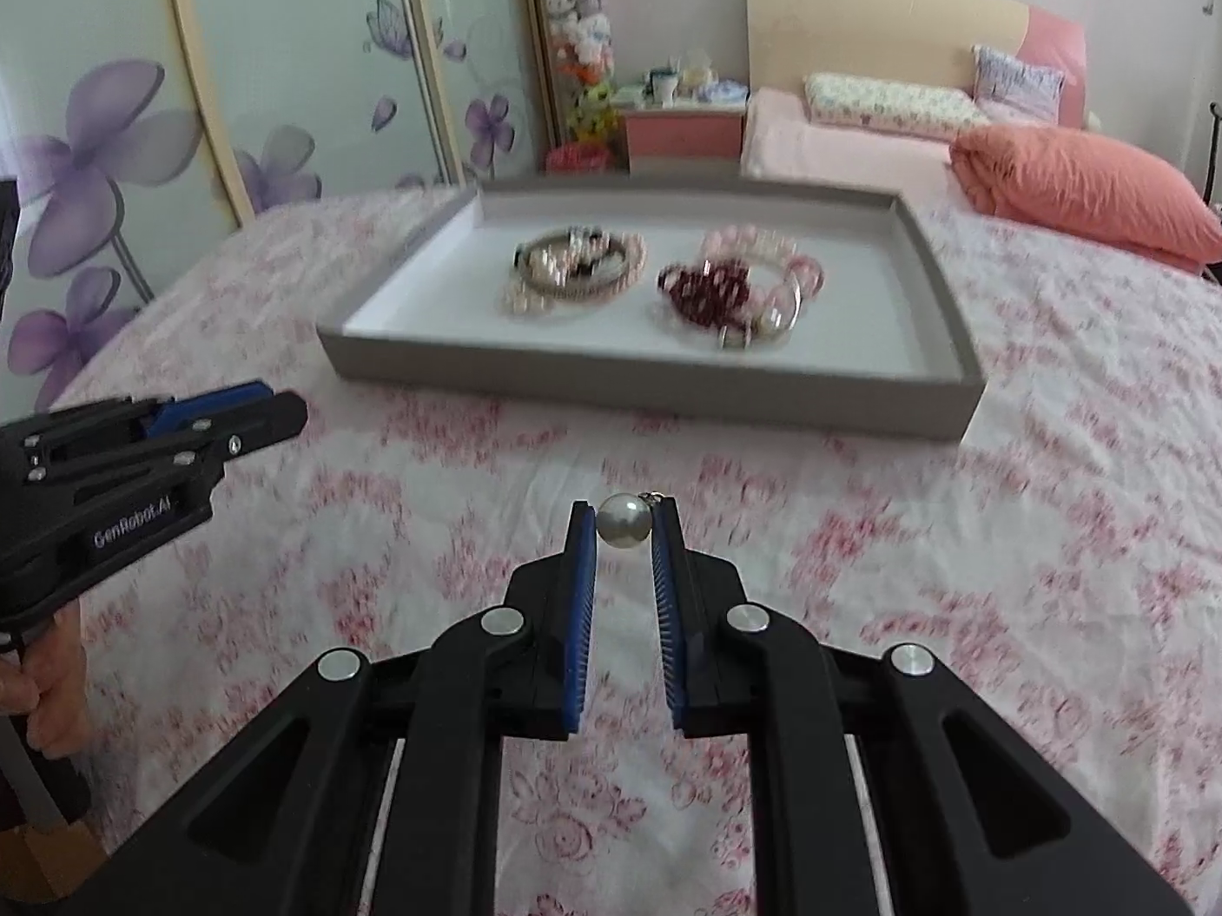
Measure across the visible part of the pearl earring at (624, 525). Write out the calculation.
Actual size ≈ 1.3 cm
Endpoints: (624, 493), (624, 549)
Apparent size = 549 - 493 = 56 px
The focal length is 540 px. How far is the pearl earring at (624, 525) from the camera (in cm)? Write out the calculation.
Depth = focal length · actual size / apparent size = 540 · 1.3 / 56 = 12.5 cm
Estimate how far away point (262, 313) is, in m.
0.35
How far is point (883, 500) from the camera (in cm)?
18.5
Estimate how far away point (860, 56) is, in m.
1.62
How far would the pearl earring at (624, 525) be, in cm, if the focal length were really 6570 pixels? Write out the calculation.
Depth = focal length · actual size / apparent size = 6570 · 1.3 / 56 = 152.5 cm
